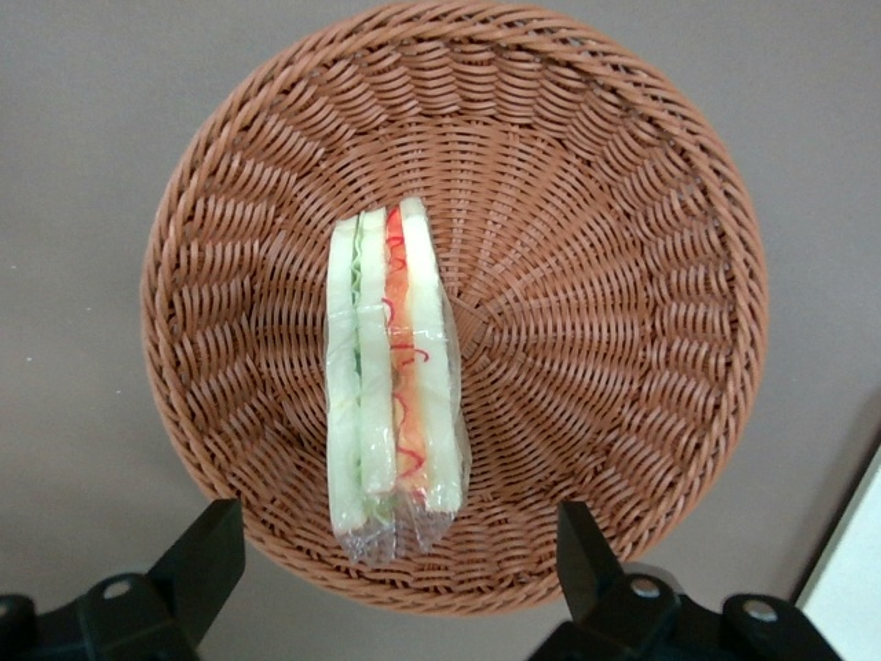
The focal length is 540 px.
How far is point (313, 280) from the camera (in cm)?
28.1
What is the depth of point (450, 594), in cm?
28.1
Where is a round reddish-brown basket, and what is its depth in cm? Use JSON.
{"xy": [598, 241], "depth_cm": 27.9}
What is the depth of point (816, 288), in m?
0.302
